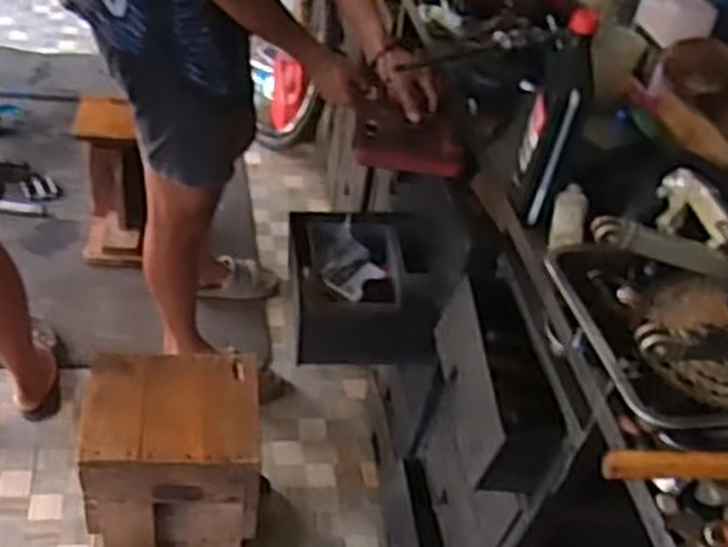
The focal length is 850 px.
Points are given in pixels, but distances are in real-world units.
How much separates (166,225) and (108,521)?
58.9cm

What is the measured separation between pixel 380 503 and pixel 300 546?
21.5 cm

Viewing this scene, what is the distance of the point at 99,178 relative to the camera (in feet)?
7.50

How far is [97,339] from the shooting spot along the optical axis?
2.10 m

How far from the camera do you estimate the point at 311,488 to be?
6.076ft

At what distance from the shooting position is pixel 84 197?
7.973 feet

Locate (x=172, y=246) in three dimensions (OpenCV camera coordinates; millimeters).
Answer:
(-393, -50, 1704)

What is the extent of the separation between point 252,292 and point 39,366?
2.144ft

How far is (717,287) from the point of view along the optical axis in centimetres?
93.0

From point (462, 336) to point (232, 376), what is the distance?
1.578 feet

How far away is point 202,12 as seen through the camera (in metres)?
1.38

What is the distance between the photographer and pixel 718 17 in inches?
56.38

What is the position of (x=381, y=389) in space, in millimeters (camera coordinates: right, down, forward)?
(32, 263, 1878)

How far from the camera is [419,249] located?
1585mm

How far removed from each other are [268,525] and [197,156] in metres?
0.79

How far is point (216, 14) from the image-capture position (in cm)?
139.5

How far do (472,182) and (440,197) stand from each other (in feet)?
0.28

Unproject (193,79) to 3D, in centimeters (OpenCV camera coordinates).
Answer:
(-28.5, -31.2, 140.9)
